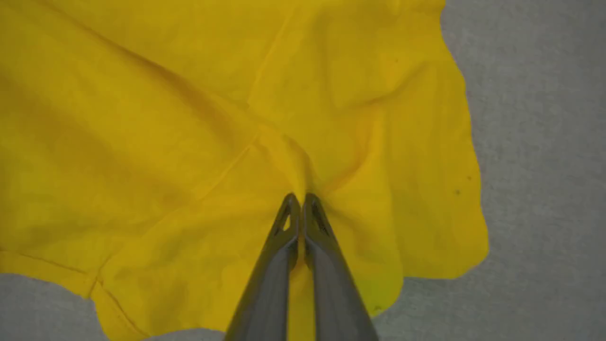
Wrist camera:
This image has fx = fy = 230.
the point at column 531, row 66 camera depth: 12 cm
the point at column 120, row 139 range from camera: 10 cm
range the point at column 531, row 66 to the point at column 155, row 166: 20 cm
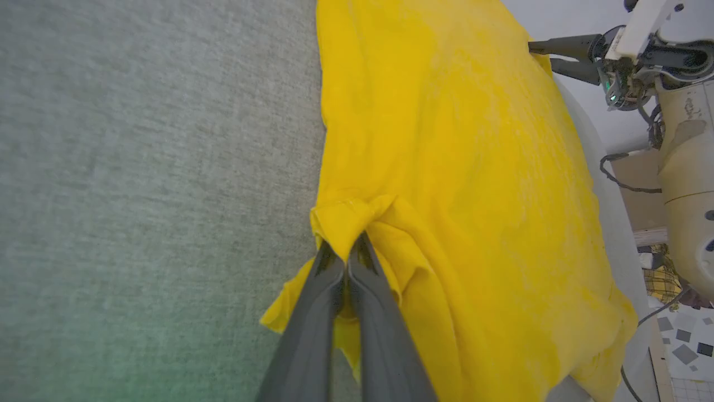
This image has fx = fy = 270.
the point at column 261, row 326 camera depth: 9 cm
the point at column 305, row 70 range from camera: 11 cm
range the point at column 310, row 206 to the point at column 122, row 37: 8 cm
